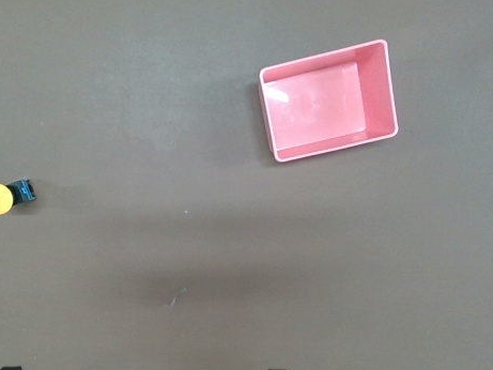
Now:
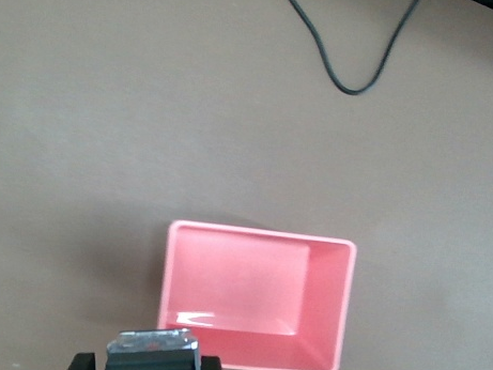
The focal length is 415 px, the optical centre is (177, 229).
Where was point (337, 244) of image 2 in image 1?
[373, 45]
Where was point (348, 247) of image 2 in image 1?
[381, 44]
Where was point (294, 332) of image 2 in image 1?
[364, 127]
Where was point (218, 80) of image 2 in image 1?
out of view
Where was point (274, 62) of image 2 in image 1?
out of view
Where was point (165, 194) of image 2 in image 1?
[244, 64]
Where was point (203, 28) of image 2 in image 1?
out of view
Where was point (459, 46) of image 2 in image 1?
out of view
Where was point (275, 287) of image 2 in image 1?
[341, 100]
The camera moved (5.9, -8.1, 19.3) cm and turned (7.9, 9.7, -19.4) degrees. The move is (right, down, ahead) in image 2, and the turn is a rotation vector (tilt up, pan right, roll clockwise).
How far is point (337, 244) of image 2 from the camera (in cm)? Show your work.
Match in image 1: (373, 45)
Lens distortion: small
Corrected for the turn = (373, 45) rotated by (-7.9, -9.7, 19.4) degrees = (323, 174)
Shift in y = 174 - 244 = -70 px
Pixels from centre = 174 - 229 = -55 px
Depth = (focal length * move down - pixels from centre * move ahead) / shift = (415 * (-8.1) - (-55) * 19.3) / (-70) = (-3361.5 - (-1061.5)) / (-70) = -2300 / (-70) = 32.9 cm
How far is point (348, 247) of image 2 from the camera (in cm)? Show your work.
Match in image 1: (381, 44)
Lens distortion: small
Corrected for the turn = (381, 44) rotated by (-7.9, -9.7, 19.4) degrees = (329, 176)
Shift in y = 176 - 247 = -71 px
Pixels from centre = 176 - 229 = -53 px
Depth = (focal length * move down - pixels from centre * move ahead) / shift = (415 * (-8.1) - (-53) * 19.3) / (-71) = (-3361.5 - (-1022.9)) / (-71) = -2338.6 / (-71) = 32.9 cm
